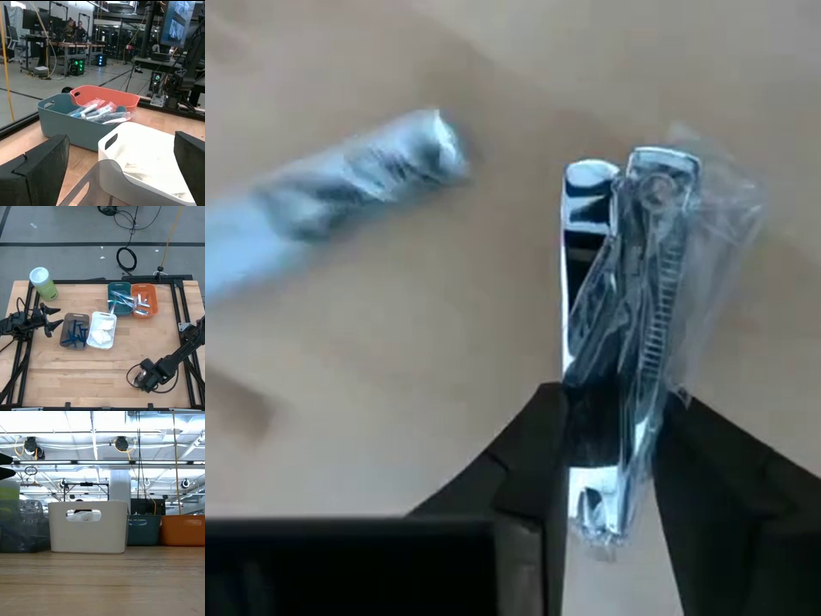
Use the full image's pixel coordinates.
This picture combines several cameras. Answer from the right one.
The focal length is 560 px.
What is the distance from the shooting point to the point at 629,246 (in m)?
0.09

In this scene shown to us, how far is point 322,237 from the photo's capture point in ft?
0.35

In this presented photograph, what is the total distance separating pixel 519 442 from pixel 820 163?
0.06 m

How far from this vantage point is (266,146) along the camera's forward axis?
10.0 centimetres

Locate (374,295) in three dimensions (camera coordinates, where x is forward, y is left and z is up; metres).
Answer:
(0.109, 0.026, 0.002)

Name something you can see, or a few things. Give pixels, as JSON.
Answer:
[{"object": "clear-wrapped toiletry packet", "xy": [626, 293]}]

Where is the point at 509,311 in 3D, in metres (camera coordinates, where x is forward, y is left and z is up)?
(0.105, 0.001, -0.001)

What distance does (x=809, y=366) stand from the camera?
3.93 inches

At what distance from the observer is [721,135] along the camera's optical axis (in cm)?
8.5

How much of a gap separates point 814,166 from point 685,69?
0.085 ft

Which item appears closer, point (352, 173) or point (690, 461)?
point (690, 461)

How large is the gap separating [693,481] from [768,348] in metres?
0.04

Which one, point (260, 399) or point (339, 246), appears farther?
point (260, 399)

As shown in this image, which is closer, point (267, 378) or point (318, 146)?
point (318, 146)

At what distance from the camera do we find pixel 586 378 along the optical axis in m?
0.09

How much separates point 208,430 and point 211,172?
0.209 ft

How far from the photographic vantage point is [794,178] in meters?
0.09

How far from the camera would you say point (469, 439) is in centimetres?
12.1
